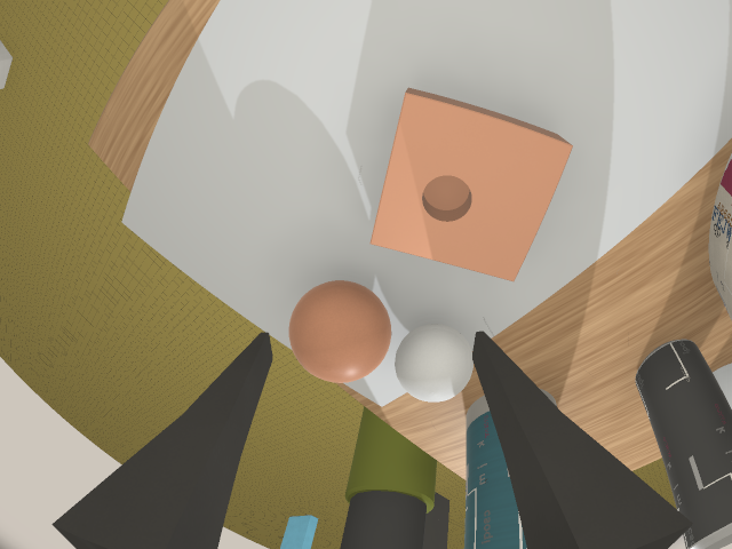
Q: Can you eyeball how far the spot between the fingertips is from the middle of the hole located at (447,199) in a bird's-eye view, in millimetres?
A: 53
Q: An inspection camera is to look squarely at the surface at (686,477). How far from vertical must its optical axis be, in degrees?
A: 90
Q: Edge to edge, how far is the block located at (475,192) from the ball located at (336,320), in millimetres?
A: 25
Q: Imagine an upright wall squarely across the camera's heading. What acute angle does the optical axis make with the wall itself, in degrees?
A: 35
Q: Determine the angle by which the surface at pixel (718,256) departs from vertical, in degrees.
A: 11
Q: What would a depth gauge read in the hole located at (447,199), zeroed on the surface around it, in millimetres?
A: 11
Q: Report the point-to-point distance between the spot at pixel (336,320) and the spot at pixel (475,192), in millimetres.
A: 80
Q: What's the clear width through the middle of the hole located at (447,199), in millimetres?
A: 20
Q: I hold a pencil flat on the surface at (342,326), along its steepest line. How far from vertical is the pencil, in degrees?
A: 40
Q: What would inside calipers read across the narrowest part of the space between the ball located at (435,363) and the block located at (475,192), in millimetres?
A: 40
